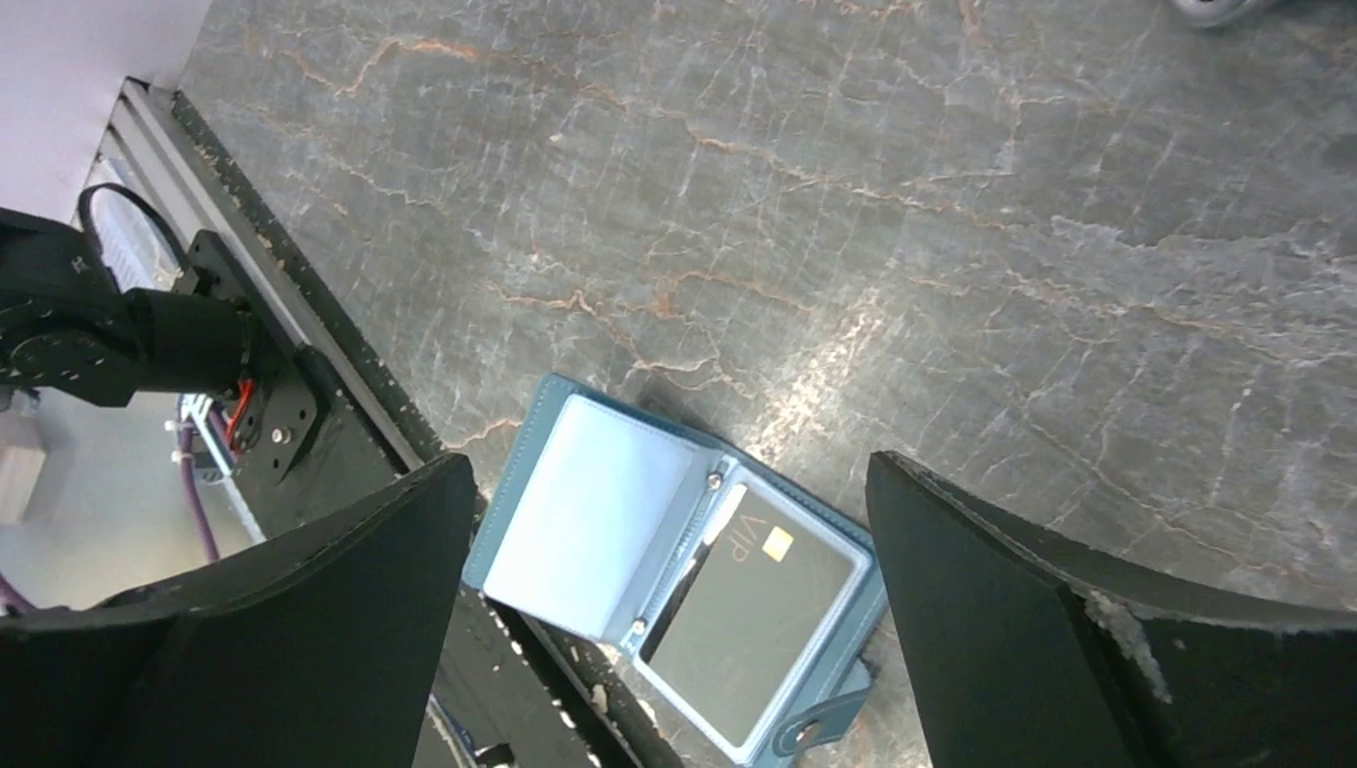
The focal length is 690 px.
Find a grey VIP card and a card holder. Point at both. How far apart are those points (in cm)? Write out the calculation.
Grey VIP card: at (756, 596), depth ≈ 25.7 cm
Card holder: at (620, 484), depth ≈ 27.0 cm
Difference in the image plane ≈ 6.5 cm
Depth difference = 27.0 − 25.7 = 1.3 cm
Straight-line distance = √(difference in the image plane² + depth difference²) = √(6.5² + 1.3²) = 6.6 cm
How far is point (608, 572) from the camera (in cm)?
28.2
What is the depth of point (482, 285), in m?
0.354
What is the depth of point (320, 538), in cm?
9.4
